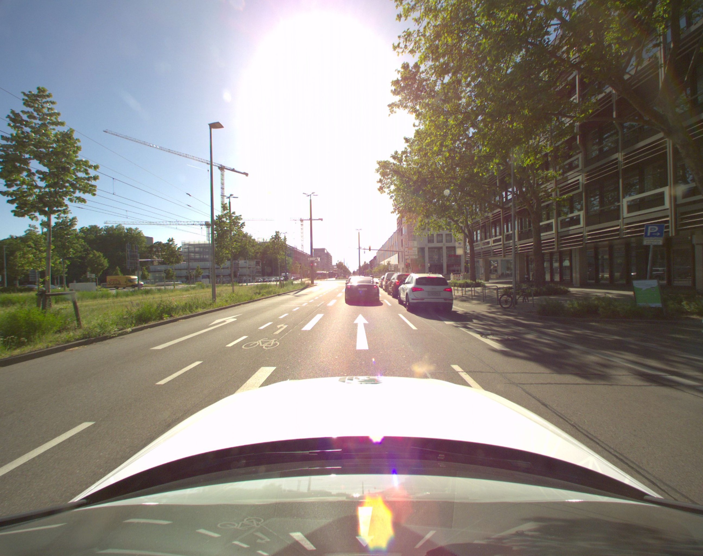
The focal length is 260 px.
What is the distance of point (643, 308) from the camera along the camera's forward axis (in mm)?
8409

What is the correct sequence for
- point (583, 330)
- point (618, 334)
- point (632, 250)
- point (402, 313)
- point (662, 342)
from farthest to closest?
point (632, 250), point (402, 313), point (583, 330), point (618, 334), point (662, 342)

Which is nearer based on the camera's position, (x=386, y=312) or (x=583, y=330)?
(x=583, y=330)

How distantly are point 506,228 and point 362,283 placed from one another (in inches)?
950

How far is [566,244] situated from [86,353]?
85.2 feet

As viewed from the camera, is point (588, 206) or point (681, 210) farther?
point (588, 206)

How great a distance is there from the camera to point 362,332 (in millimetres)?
6748

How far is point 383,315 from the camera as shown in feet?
32.3

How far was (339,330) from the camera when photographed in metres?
7.28

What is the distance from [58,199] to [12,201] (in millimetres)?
931

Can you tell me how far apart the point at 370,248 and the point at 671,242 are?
102 feet

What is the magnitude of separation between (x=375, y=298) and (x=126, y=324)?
424 inches

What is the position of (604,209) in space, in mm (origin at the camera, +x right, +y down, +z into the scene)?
(17070, -4555, 18106)

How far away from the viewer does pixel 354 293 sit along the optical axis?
1455 centimetres

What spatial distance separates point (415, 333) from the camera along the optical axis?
22.1ft

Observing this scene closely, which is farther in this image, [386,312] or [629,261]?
[629,261]

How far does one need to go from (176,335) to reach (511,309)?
12.4m

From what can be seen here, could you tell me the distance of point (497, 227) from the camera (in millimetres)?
31729

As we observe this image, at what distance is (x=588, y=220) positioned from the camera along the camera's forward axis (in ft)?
62.7

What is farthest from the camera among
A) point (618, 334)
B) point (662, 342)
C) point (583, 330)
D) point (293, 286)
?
point (293, 286)

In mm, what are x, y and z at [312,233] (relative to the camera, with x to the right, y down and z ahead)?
(-7045, -6707, 42140)

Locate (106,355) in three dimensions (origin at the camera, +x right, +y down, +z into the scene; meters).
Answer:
(-4.79, 1.49, 5.03)

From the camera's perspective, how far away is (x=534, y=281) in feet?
60.4
